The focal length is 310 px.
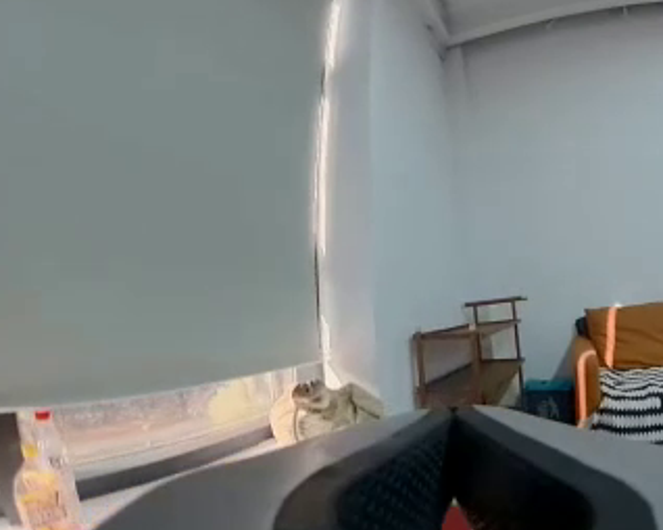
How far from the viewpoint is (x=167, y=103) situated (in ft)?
2.499

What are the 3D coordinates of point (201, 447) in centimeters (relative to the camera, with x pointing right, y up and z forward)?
(-37.5, -48.3, 81.6)

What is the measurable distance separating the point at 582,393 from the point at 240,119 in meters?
1.473

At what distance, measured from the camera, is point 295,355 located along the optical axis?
3.342 ft

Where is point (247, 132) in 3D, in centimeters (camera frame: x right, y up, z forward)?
(-27.1, 39.5, 94.9)

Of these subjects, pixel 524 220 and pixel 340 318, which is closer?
pixel 340 318

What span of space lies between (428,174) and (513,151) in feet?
2.283

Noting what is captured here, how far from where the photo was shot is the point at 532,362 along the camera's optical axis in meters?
1.457

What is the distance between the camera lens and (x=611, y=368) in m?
0.984

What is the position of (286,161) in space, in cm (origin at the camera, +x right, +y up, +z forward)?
(-16.1, 34.5, 106.8)

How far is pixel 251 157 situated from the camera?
96.1cm

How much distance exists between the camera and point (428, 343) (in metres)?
1.212

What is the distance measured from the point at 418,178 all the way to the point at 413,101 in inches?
16.68

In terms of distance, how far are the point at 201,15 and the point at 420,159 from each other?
1041 mm

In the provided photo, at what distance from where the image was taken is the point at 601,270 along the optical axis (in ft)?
4.108

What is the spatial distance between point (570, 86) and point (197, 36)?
1.985m

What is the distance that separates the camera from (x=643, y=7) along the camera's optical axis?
100.9 cm

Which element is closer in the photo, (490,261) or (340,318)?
(340,318)

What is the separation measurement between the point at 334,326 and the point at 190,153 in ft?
2.255

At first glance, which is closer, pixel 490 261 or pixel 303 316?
pixel 303 316

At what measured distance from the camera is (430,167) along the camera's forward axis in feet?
4.845
